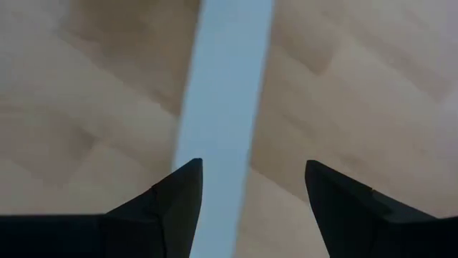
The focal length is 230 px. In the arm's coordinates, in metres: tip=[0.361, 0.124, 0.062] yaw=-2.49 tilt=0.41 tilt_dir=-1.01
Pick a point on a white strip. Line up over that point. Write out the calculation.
White strip: pixel (220, 104)
Going straight down, the gripper lands at: (240, 158)
Offset right in the picture: about -0.016 m
Offset up in the picture: about 0.042 m
Picture right, in the arm's axes = (cos(yaw), sin(yaw)) = (cos(-2.49), sin(-2.49)) = (-0.795, -0.606)
Picture up, in the arm's axes = (-sin(yaw), cos(yaw)) = (0.606, -0.795)
Move = offset right * picture right + offset up * picture up = -0.016 * (-0.795, -0.606) + 0.042 * (0.606, -0.795) = (0.038, -0.024) m
Target = tip + move = (0.361, 0.124) + (0.038, -0.024) = (0.399, 0.100) m
Distance to move = sqrt(0.038^2 + (-0.024)^2) = 0.045 m
Lined up to begin with (within 0.02 m)? 0.045 >= 0.02, so no
